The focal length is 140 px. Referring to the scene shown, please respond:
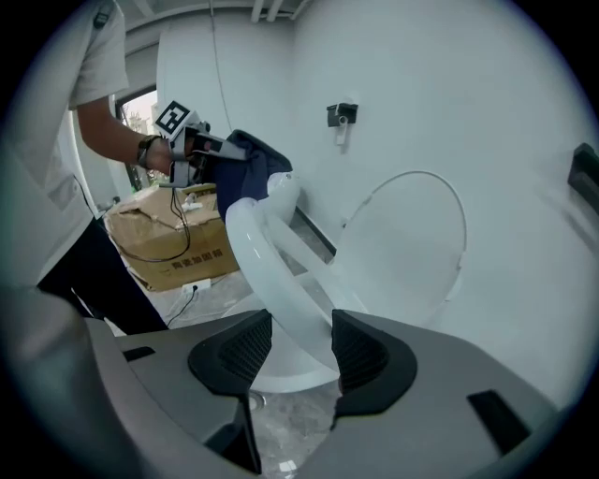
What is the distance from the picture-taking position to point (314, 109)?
957 mm

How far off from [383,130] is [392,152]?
0.422 ft

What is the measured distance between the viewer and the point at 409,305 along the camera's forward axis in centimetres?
27.3

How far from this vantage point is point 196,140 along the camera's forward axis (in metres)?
0.173

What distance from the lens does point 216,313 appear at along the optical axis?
28.22 inches

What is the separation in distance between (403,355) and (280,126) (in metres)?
1.973

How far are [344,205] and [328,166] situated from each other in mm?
345

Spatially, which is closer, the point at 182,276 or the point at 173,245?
the point at 173,245

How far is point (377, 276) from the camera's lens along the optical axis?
36.7cm

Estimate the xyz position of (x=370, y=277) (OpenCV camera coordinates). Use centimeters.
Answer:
(20.8, 10.8, 39.2)

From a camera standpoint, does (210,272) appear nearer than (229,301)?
No

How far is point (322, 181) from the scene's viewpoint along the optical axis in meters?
1.137

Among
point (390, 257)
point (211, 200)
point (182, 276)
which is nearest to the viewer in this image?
point (390, 257)

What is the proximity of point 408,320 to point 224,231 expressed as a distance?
932 mm

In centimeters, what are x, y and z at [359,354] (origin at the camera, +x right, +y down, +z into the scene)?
(3.3, 6.2, 6.3)

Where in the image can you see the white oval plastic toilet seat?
(272, 272)

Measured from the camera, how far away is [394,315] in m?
0.305

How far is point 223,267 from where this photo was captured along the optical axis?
0.917 meters
